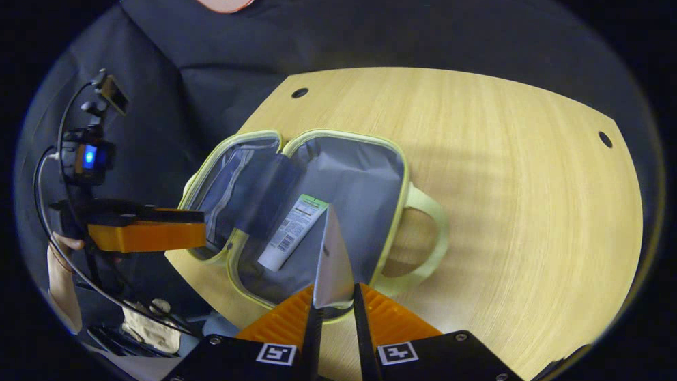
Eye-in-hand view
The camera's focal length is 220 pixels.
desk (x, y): (508, 168)
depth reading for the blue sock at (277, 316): Can't see any blue sock.
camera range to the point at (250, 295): 25.7 centimeters.
